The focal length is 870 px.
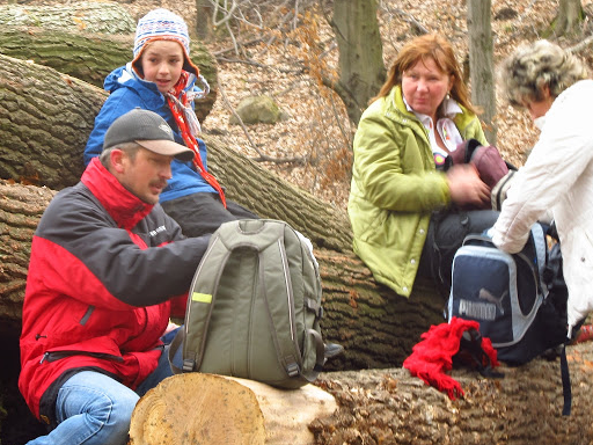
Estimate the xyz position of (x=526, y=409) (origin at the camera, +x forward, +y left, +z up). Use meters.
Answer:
(4.33, -1.12, -0.92)

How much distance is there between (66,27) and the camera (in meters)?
7.77

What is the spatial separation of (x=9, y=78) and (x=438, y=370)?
3.03 meters

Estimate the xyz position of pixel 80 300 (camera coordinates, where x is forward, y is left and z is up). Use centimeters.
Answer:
(353, 88, -32)

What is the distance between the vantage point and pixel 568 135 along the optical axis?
3796 mm

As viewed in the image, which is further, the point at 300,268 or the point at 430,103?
the point at 430,103

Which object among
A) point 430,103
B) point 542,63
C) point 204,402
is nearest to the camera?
point 204,402

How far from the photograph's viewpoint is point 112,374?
3661 millimetres

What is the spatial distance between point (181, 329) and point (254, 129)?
8729 millimetres

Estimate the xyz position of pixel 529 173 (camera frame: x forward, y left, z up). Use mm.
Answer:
(3865, -1021, 216)

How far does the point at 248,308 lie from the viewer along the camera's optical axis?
3.25 m

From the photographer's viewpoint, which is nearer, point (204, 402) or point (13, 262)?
point (204, 402)

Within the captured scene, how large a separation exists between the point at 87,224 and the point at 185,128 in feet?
5.07

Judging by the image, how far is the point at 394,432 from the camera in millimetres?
3722

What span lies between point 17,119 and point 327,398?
2.68 meters

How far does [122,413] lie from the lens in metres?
3.35

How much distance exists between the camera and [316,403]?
346 cm

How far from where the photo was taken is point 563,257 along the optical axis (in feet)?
13.2

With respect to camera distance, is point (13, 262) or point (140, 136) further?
point (13, 262)

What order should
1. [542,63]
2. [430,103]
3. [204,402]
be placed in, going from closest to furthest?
[204,402] → [542,63] → [430,103]

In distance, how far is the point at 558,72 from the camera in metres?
4.04

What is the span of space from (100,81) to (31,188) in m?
2.29

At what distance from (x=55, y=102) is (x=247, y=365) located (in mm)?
2720
